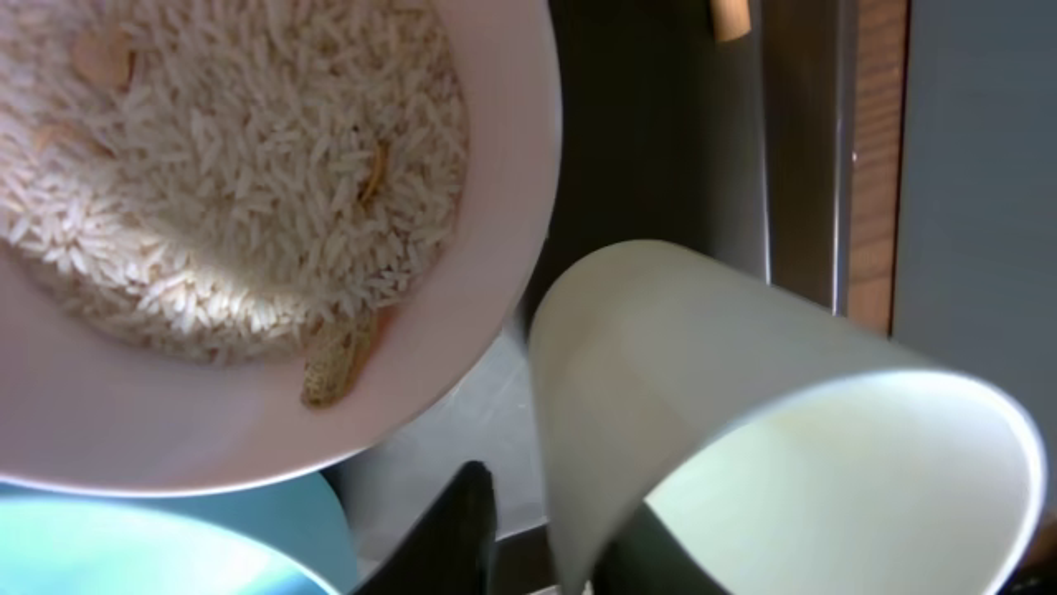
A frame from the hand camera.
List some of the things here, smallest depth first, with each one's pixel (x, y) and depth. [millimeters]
pink bowl: [81, 410]; 95 mm
white rice: [266, 172]; 100 mm
light blue bowl: [291, 537]; 108 mm

